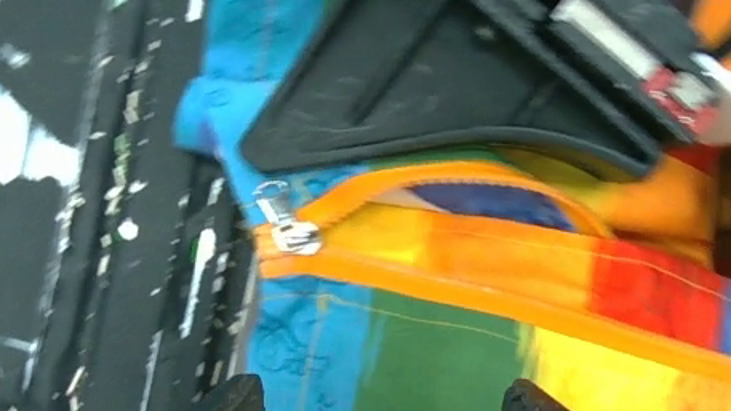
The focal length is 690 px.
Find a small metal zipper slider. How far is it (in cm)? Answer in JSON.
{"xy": [298, 240], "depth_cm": 21.6}
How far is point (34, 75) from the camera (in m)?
0.245
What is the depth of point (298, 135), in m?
0.211
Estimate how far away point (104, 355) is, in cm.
25.6
